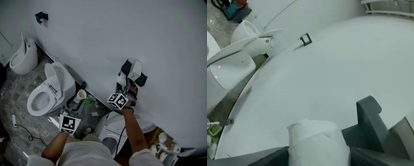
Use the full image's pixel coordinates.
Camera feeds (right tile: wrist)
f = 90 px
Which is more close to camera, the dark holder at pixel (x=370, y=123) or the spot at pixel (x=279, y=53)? I'd say the dark holder at pixel (x=370, y=123).
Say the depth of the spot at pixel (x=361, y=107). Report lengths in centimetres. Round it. I'd estimate 10 cm.
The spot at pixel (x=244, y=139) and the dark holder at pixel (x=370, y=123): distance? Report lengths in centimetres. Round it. roughly 50 cm
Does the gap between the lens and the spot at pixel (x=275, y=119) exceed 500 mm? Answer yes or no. No
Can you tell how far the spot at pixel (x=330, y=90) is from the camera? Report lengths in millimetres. 279 mm, roughly.
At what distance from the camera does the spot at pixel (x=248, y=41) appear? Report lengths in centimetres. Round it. Close to 114 cm.
